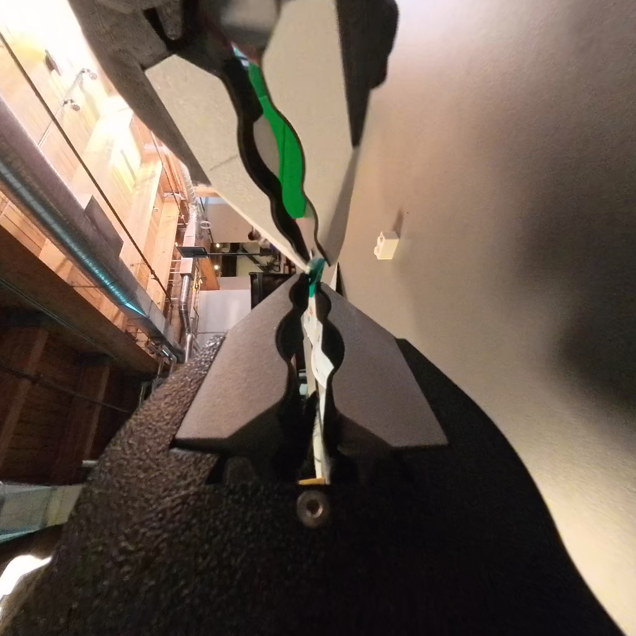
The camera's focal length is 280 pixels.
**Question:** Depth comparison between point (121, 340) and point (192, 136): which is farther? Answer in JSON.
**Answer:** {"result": "point (121, 340)"}

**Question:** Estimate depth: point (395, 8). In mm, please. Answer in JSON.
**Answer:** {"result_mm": 93}

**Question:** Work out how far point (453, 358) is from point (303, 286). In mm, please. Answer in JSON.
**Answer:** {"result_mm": 76}

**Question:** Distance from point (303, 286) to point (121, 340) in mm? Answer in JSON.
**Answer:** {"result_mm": 4546}

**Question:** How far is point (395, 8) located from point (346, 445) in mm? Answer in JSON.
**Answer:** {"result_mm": 139}

